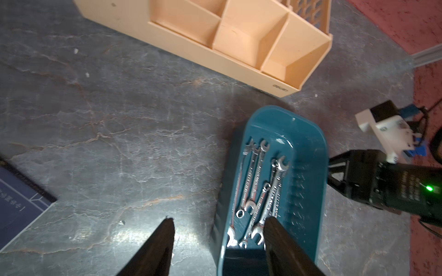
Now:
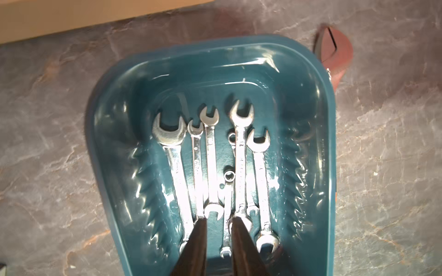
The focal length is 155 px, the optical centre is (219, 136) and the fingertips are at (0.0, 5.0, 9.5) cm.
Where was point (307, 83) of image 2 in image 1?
[319, 149]
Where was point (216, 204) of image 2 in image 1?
[253, 201]
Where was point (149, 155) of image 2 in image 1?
[239, 154]
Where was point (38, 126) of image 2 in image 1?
[170, 104]
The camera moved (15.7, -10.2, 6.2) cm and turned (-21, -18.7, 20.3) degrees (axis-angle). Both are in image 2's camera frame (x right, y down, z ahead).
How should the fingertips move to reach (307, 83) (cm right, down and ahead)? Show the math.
Same point in image 1: (319, 149)
Lens distortion: small
Without the rotation = (319, 149) rotated by (21, 18.7, -20.3) degrees = (416, 19)
Parallax in x = 416 − 307 = 109 px
Pixels from centre = 416 − 219 = 197 px
Depth = (focal length × move right − pixels from centre × move ahead) / parallax = (155 × 15.7 − 197 × 6.2) / 109 = (2433.5 − 1221.4) / 109 = 1212.1 / 109 = 11.1 cm
Right of the camera ≈ 6.3 cm
Down from the camera ≈ -3.6 cm
Offset = (right, down, depth) − fingertips = (6.3, -3.6, 11.1) − (0.0, 5.0, 9.5) = (6.3, -8.6, 1.6) cm
Between the fingers? no
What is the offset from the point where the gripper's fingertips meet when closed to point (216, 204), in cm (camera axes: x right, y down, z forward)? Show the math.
Same point in image 1: (253, 201)
Lens distortion: small
Without the rotation = (253, 201) rotated by (21, 18.7, -20.3) degrees = (320, 120)
Parallax in x = 320 − 216 = 104 px
Pixels from centre = 320 − 219 = 101 px
Depth = (focal length × move right − pixels from centre × move ahead) / parallax = (155 × 15.7 − 101 × 6.2) / 104 = (2433.5 − 626.2) / 104 = 1807.3 / 104 = 17.4 cm
Right of the camera ≈ -0.3 cm
Down from the camera ≈ 7.0 cm
Offset = (right, down, depth) − fingertips = (-0.3, 7.0, 17.4) − (0.0, 5.0, 9.5) = (-0.3, 2.0, 7.9) cm
Between the fingers? no
